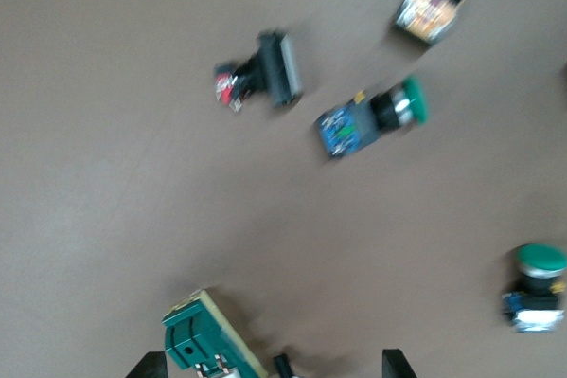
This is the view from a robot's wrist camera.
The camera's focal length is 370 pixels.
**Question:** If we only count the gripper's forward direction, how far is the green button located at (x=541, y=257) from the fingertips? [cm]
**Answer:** 14.6

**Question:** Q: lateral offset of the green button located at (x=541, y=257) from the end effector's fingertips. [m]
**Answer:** 0.218 to the right

